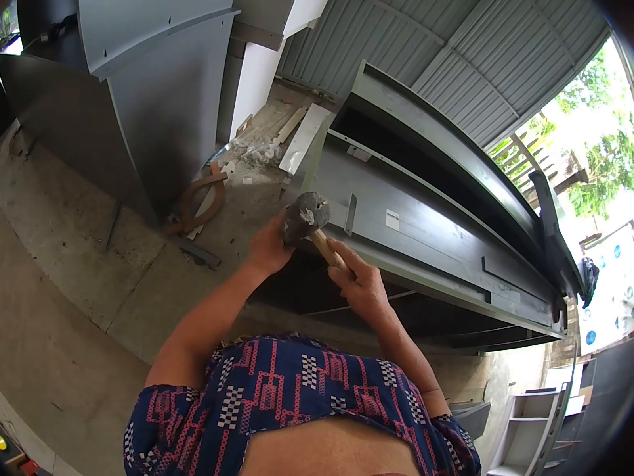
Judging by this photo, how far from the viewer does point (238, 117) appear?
4.510 feet

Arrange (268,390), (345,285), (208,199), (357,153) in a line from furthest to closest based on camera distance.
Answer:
(208,199) → (357,153) → (345,285) → (268,390)

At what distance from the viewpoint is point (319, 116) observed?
6.040 feet

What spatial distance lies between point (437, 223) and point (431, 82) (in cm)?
192.5

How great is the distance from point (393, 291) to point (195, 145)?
3.858 ft

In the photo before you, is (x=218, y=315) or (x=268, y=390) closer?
(x=268, y=390)

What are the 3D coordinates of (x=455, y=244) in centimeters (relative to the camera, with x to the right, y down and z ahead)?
(42.0, 2.5, 65.3)

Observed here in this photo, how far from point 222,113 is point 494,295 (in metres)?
1.550

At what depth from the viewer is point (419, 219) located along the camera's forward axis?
0.615 m

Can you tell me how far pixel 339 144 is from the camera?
588 millimetres

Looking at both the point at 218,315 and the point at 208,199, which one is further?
the point at 208,199

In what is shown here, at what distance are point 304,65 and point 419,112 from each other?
5.383ft

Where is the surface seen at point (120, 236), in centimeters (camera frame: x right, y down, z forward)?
(-109.0, 0.8, 103.5)

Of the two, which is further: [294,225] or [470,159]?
[470,159]

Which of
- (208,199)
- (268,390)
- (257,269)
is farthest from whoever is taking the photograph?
(208,199)

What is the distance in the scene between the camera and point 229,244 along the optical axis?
1.317 metres

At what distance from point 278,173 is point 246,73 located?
2.292ft

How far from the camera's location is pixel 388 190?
603 millimetres

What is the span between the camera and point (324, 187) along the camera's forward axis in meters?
0.518

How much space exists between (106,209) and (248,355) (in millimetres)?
1339

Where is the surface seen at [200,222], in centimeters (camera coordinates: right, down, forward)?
(-65.9, -8.2, 126.7)

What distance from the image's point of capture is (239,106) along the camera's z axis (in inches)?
50.51

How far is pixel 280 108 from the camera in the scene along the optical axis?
191.7cm
